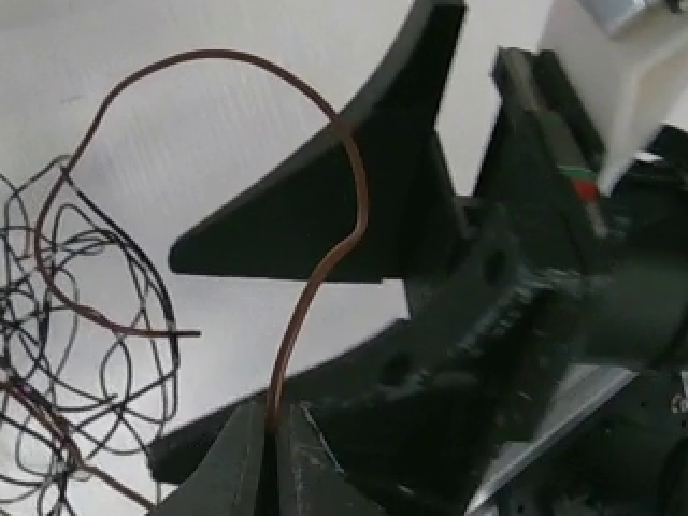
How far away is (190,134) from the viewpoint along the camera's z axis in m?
0.408

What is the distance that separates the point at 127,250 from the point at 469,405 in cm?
23.5

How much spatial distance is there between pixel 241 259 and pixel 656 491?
0.376 m

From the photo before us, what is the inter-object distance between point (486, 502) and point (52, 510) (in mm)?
290

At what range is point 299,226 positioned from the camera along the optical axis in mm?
285

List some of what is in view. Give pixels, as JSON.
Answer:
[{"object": "brown strand", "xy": [362, 198]}]

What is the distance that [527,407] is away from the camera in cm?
18.3

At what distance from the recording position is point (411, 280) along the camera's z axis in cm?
29.2

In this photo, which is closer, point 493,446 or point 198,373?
point 493,446

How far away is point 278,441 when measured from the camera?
0.396ft

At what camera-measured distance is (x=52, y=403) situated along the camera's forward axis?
369 millimetres

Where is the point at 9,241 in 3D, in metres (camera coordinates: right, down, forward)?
(-0.145, -0.007, 0.356)

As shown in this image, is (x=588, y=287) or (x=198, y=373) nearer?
(x=588, y=287)

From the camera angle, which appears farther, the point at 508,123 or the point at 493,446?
the point at 508,123

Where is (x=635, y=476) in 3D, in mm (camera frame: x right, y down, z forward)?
(190, 143, 557)

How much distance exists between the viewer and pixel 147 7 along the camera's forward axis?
39.3 centimetres

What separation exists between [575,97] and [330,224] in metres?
0.099

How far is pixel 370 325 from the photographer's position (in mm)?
479
